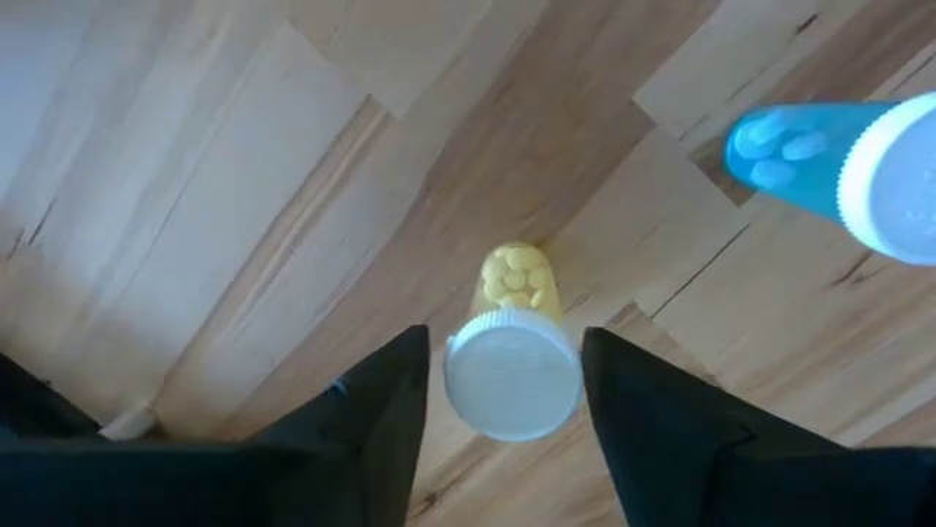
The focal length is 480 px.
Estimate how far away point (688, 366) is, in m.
0.159
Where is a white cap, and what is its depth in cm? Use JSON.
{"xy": [512, 359], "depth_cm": 8.8}
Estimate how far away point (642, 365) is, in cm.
8.4
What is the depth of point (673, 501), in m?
0.070
